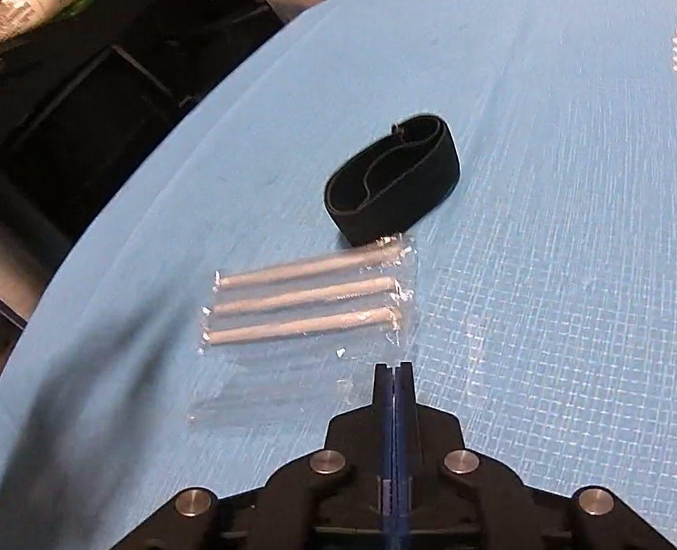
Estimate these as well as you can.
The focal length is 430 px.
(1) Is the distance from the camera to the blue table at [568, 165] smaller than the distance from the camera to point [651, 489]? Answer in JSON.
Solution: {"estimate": false}
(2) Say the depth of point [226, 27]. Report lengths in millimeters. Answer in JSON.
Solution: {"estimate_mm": 524}
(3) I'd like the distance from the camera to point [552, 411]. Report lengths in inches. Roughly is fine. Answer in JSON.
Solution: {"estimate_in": 5}
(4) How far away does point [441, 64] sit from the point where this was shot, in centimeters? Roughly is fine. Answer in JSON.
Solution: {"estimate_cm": 26}
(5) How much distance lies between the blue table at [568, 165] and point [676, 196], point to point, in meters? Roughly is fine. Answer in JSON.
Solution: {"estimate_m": 0.05}
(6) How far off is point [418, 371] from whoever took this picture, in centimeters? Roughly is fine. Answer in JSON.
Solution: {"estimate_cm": 14}
